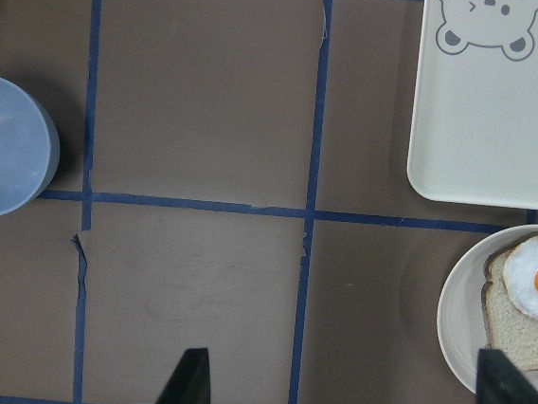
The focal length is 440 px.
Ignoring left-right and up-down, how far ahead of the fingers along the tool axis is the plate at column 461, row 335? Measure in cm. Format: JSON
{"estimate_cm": 31.1}
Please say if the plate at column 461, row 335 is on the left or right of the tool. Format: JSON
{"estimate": "right"}
